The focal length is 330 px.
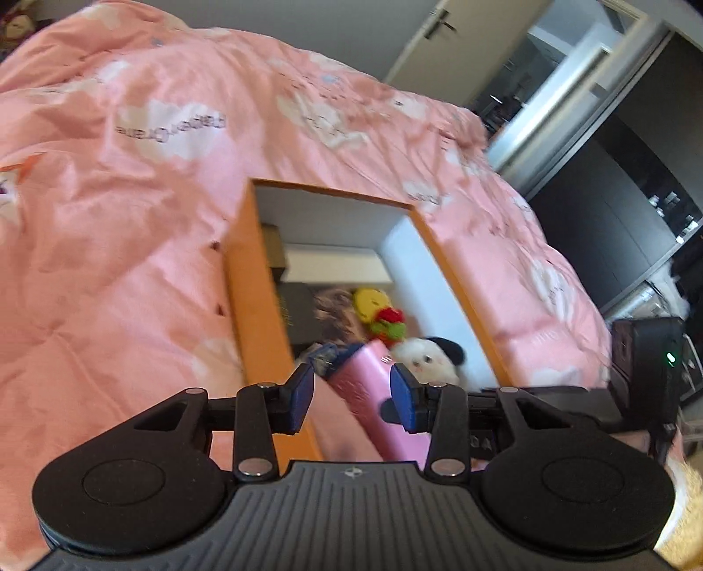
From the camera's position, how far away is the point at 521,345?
373mm

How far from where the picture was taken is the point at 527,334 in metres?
0.387

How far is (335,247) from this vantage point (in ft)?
1.389

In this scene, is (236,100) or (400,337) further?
(236,100)

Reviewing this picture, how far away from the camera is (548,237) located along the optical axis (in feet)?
6.140

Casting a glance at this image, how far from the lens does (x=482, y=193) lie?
31.52 inches

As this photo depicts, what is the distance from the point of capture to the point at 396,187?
2.075 feet

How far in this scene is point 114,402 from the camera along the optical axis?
0.693 ft

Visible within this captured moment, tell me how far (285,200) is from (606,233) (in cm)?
203.4

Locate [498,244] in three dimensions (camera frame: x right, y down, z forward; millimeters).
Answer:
(233, -79, 485)

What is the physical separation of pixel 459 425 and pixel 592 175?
223.4 centimetres

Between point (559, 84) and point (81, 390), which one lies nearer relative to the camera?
point (81, 390)

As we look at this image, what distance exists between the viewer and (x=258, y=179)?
0.972ft

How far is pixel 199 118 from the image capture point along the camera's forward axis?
401 mm

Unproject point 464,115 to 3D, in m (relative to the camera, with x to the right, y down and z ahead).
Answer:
(0.470, -0.745, 1.170)

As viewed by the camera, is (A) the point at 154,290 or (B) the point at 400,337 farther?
(B) the point at 400,337

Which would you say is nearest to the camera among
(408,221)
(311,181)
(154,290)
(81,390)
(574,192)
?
(81,390)

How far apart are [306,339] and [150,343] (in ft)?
0.498

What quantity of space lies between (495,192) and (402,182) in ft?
1.480

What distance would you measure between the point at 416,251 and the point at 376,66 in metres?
2.090

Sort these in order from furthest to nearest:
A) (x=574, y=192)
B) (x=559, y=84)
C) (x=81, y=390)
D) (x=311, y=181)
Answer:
(x=559, y=84) > (x=574, y=192) > (x=311, y=181) > (x=81, y=390)

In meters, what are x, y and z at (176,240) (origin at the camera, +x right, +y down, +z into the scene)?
(-0.199, -0.060, 0.332)

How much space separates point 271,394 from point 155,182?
371mm
